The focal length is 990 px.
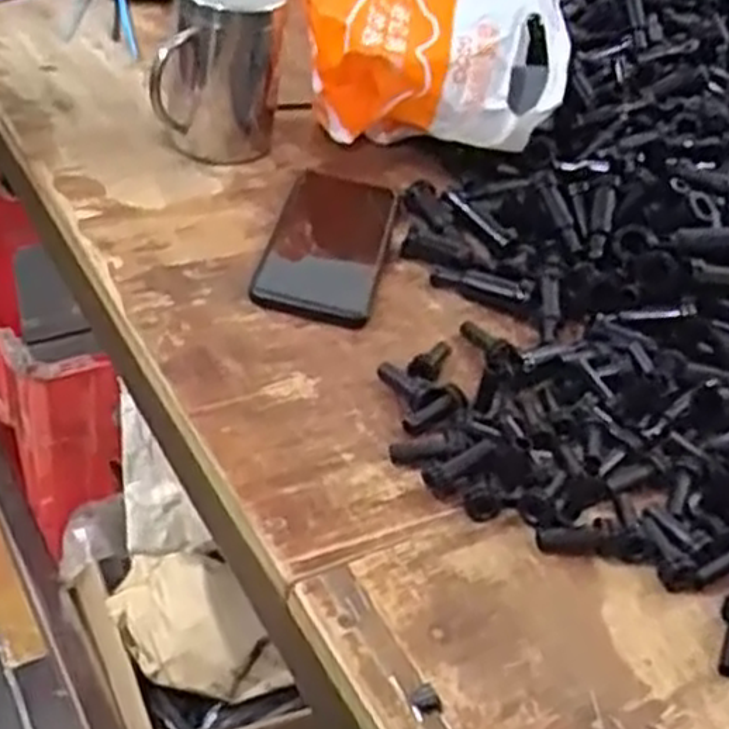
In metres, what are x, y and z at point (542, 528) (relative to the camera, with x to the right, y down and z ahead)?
(0.086, 0.080, 0.492)

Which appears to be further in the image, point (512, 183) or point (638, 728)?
point (512, 183)

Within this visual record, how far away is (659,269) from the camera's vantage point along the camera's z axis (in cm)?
62.0

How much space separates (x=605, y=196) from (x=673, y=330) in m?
0.120

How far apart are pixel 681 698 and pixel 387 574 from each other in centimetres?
13.5

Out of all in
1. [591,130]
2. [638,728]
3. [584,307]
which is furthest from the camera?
[591,130]

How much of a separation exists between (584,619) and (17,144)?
490 mm

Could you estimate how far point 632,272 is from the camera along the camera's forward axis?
2.054ft

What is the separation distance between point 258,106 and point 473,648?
0.443 metres

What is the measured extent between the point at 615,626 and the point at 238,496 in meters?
0.183

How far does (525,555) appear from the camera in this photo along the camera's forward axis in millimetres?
485

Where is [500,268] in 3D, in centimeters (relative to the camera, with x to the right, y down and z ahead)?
(8.6, -6.1, 63.4)

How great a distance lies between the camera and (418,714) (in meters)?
0.412

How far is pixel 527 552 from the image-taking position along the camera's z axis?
0.487m

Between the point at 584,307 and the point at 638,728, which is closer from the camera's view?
the point at 638,728

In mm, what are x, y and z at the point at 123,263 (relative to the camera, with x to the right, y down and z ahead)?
(-147, -61, 598)

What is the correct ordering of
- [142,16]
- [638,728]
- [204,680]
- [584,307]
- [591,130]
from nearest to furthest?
1. [638,728]
2. [584,307]
3. [591,130]
4. [142,16]
5. [204,680]

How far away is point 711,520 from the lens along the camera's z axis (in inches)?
19.96

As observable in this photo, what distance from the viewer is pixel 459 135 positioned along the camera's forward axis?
2.317 ft

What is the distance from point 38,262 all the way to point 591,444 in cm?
103.0

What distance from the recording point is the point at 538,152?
2.415 ft

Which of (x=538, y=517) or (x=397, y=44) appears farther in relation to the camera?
(x=397, y=44)

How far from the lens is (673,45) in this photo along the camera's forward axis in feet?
2.845
